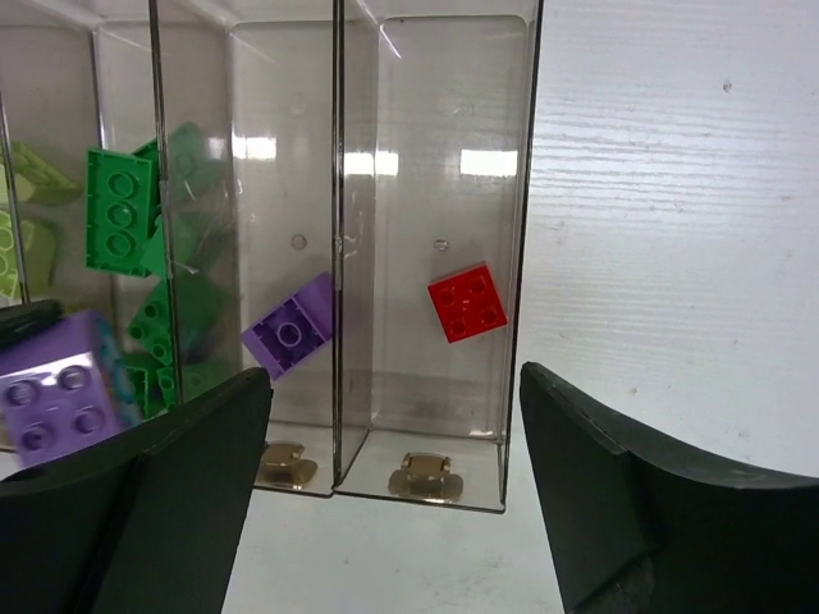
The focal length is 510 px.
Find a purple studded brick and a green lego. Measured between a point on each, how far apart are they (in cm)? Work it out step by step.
Purple studded brick: pixel (291, 331), depth ≈ 26.8 cm
Green lego: pixel (123, 188), depth ≈ 26.5 cm
Offset in the image plane ≈ 11.6 cm
Depth offset = 26.8 − 26.5 = 0.3 cm
Total distance = √(offset in the image plane² + depth offset²) = √(11.6² + 0.3²) = 11.6 cm
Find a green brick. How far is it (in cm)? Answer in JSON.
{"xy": [41, 184], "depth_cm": 26.8}
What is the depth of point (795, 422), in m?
0.259
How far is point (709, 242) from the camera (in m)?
0.248
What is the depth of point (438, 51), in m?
0.248
